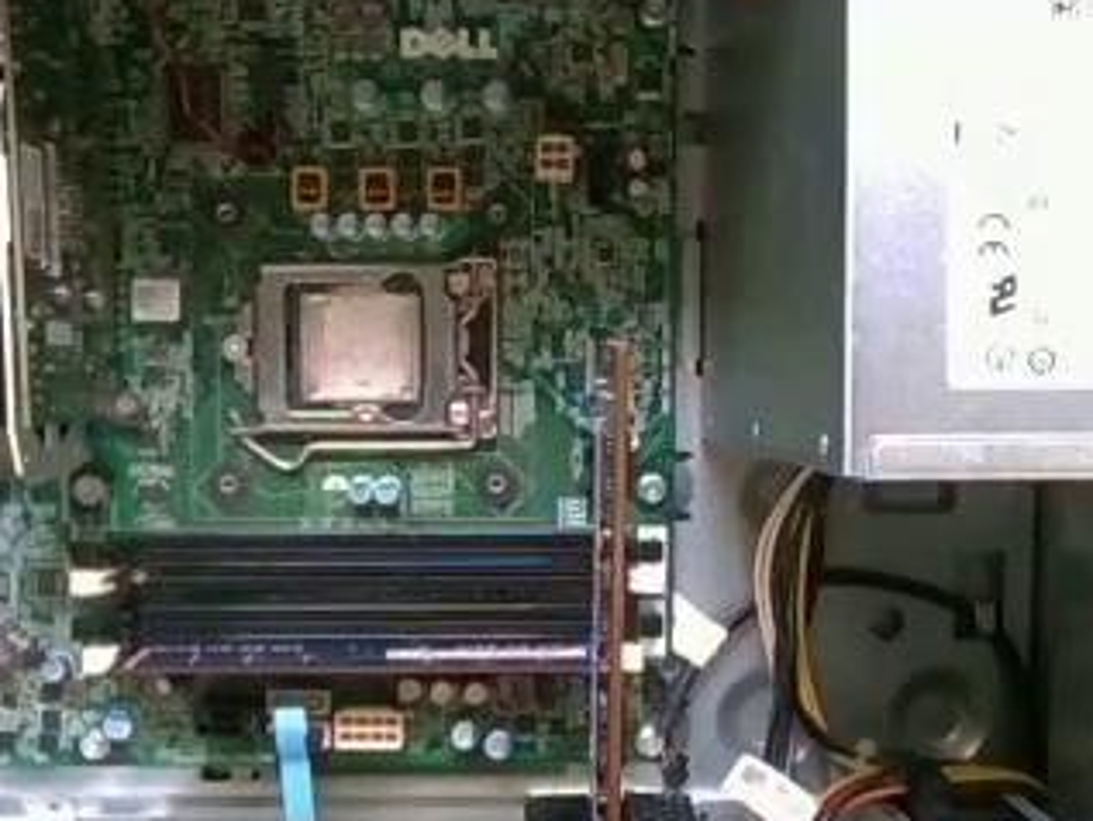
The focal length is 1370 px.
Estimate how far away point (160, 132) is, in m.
0.377
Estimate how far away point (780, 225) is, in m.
0.293
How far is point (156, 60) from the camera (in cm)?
37.6
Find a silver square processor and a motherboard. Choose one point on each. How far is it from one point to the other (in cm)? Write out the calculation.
Silver square processor: at (353, 332), depth ≈ 37.6 cm
Motherboard: at (225, 270), depth ≈ 37.9 cm
Difference across the image ≈ 4.0 cm
Depth difference = 37.9 - 37.6 = 0.3 cm
Straight-line distance = √(difference across the image² + depth difference²) = √(4.0² + 0.3²) = 4.0 cm
